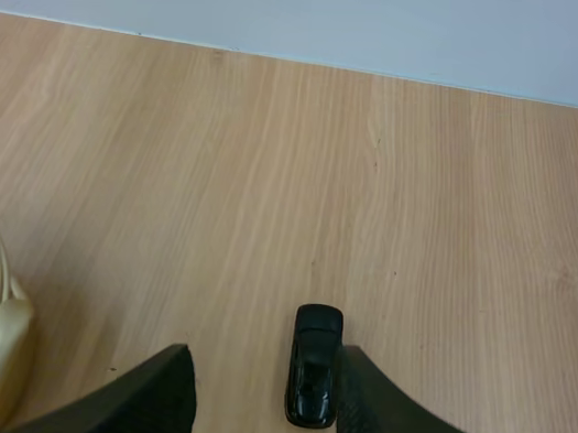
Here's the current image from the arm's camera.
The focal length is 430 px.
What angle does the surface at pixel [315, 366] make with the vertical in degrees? 86°.
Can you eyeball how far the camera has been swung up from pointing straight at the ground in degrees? 31°.
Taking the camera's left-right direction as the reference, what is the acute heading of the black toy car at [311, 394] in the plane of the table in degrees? 82°.
